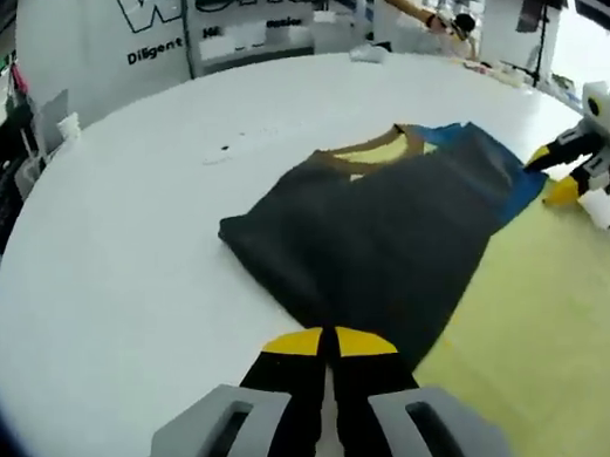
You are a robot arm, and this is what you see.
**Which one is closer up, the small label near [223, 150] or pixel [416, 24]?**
The small label near [223, 150]

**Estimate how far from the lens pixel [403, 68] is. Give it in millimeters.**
616 mm

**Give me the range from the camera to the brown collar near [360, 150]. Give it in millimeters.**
244 mm

